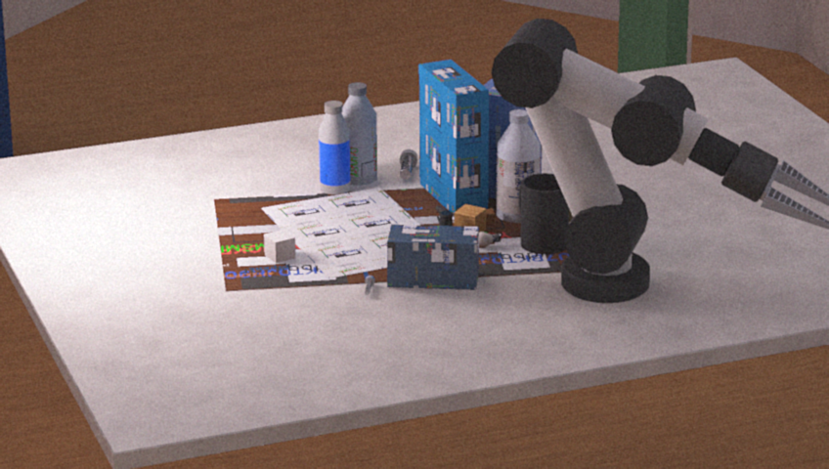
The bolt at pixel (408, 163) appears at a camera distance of 4.4 meters.
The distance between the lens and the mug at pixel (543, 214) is 4.1 meters.
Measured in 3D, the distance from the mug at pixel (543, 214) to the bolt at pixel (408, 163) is 0.4 meters.
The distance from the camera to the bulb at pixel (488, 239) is 4.1 meters.
